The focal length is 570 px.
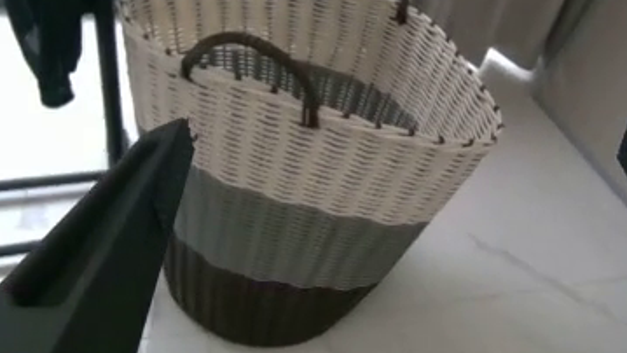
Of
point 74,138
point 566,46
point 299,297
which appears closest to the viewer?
point 299,297

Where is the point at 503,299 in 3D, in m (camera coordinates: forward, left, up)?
(0.969, -0.332, -0.214)

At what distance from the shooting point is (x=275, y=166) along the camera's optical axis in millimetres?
606

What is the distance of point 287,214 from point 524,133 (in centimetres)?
89.9

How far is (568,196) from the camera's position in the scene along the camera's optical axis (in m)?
1.198

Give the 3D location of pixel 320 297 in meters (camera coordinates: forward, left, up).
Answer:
(0.768, -0.010, -0.161)

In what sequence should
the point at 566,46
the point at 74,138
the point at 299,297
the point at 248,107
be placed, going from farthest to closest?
the point at 566,46
the point at 74,138
the point at 299,297
the point at 248,107

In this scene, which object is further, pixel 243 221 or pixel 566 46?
pixel 566 46

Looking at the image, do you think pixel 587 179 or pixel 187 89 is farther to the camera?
pixel 587 179

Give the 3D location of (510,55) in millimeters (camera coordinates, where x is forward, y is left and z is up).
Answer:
(1503, -546, 339)

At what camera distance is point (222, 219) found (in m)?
0.680

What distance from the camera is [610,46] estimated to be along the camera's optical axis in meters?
1.284

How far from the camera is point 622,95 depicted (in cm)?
124.3

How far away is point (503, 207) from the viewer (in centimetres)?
114.1

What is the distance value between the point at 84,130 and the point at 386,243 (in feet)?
2.103

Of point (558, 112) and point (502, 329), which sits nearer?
point (502, 329)

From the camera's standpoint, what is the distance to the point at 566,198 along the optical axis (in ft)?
3.909

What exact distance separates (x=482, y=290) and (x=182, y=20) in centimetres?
66.5

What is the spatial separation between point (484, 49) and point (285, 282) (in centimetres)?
102.0

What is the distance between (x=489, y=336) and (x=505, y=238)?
0.767 ft

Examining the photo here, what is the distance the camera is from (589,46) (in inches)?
52.90

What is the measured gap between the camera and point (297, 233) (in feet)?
2.205

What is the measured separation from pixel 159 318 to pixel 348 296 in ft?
0.913
